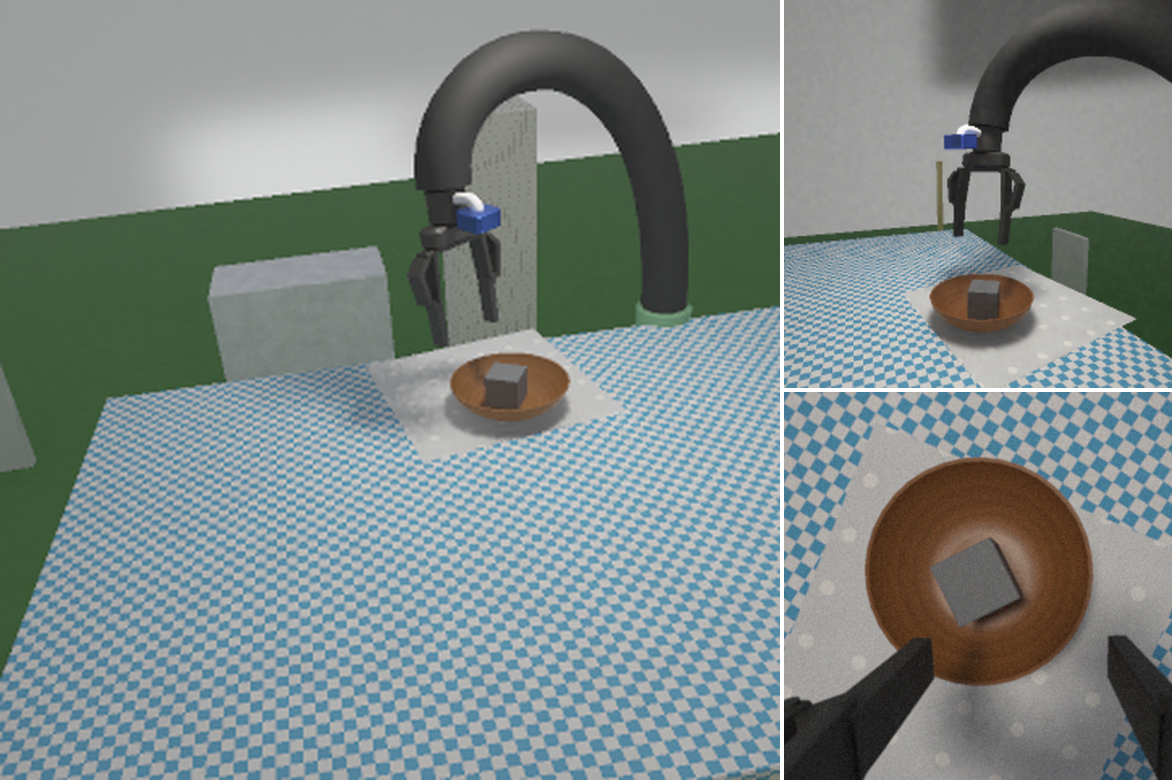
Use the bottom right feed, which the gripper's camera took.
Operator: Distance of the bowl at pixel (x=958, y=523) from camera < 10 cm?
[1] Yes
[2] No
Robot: [2] No
